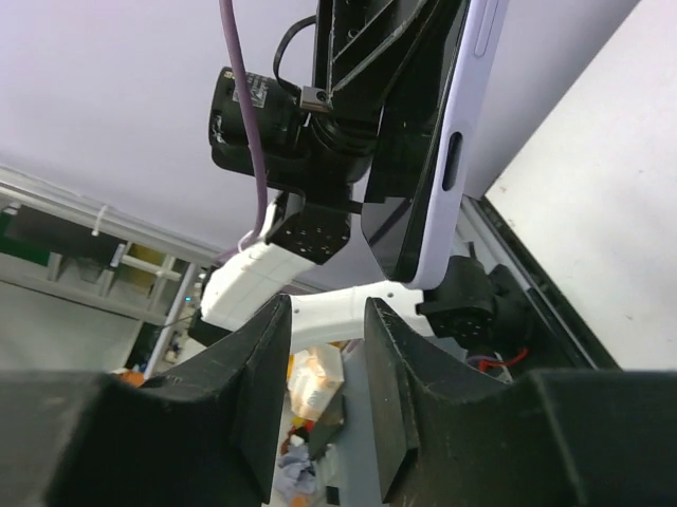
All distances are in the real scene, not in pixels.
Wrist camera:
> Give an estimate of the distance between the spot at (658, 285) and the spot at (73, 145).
approx. 75.0 cm
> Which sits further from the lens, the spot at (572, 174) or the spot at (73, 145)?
the spot at (73, 145)
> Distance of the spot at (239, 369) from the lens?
approx. 8.0 cm
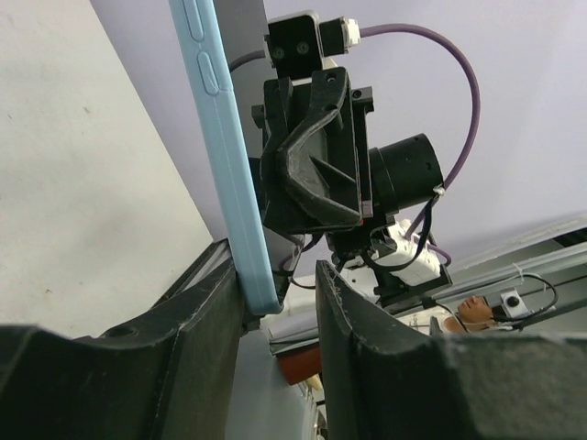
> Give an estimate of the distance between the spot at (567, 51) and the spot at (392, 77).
approx. 34.0 cm
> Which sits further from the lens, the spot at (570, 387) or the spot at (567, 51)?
the spot at (567, 51)
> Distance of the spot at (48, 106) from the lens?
approx. 50.0 cm
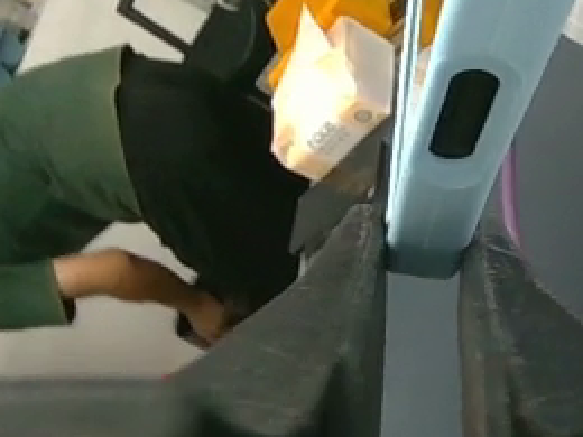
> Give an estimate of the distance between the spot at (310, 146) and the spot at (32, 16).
approx. 213.2 cm
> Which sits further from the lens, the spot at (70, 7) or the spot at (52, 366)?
the spot at (70, 7)
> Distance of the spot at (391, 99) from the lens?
approx. 86.3 cm
